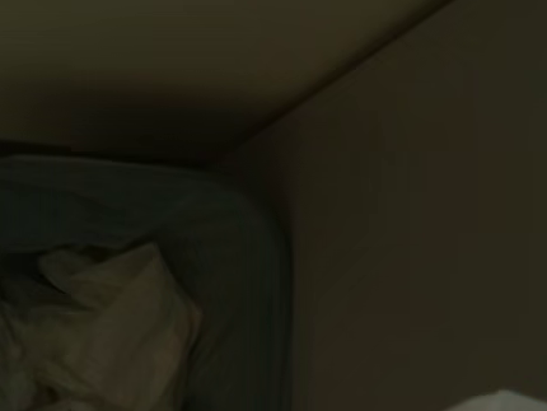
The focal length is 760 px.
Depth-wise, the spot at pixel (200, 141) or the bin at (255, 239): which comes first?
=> bin at (255, 239)
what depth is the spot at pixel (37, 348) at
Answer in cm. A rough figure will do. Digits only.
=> 63
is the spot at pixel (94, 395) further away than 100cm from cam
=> no
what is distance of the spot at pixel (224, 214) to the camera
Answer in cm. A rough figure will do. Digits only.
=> 54
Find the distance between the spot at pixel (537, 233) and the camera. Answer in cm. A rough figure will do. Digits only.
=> 31
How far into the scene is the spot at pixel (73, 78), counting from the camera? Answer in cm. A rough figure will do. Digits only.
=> 52
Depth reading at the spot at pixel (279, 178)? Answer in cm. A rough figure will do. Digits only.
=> 56
